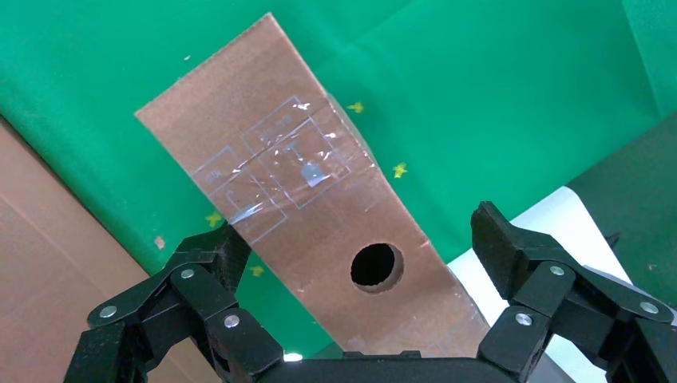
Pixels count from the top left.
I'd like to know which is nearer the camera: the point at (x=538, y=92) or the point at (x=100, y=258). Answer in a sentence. Between the point at (x=538, y=92) and the point at (x=100, y=258), the one more in the foreground is the point at (x=100, y=258).
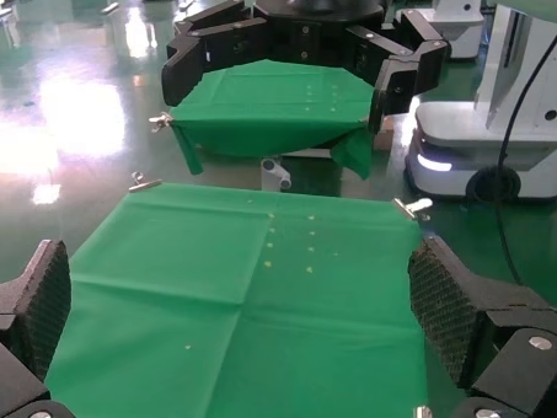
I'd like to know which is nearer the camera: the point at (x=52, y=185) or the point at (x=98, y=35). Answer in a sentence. Between the point at (x=52, y=185) and the point at (x=98, y=35), the one more in the foreground is the point at (x=52, y=185).
